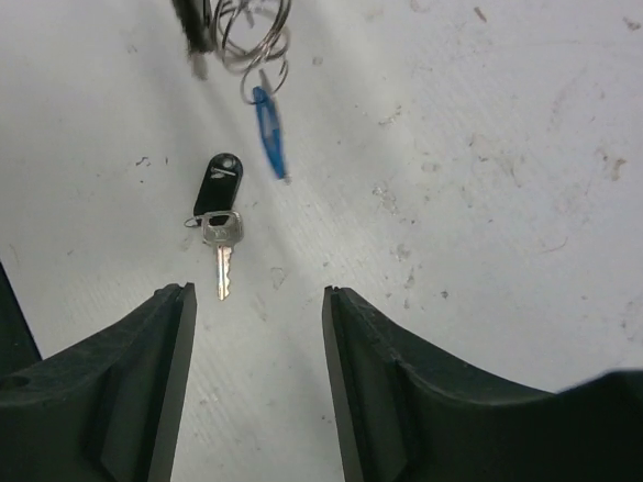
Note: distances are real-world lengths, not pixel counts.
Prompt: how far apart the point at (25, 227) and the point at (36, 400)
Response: 27.5 centimeters.

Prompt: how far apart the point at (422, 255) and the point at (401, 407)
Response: 22.1 centimeters.

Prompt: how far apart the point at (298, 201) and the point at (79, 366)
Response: 21.8 centimeters.

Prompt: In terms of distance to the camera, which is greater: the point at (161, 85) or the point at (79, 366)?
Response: The point at (161, 85).

